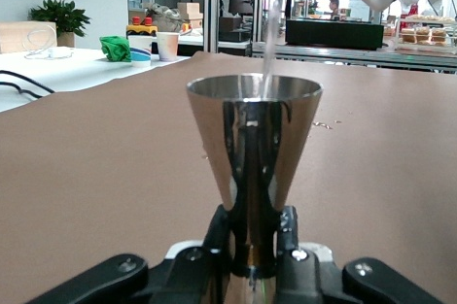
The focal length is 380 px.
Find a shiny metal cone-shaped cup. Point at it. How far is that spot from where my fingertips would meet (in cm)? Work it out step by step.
Where the fingertips would meet: pixel (255, 240), depth: about 16.4 cm
Shiny metal cone-shaped cup: pixel (253, 133), depth: about 11.3 cm
Forward = object depth - fingertip depth = 11.3 - 16.4 = -5.1 cm
Right of the fingertips: about 0.3 cm
Down from the fingertips: about -5.2 cm
Distance = sqrt(forward^2 + right^2 + down^2) = sqrt((-5.1)^2 + 0.3^2 + (-5.2)^2) = 7.3 cm
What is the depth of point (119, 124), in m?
0.524
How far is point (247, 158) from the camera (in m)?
0.117
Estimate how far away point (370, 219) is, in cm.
31.6
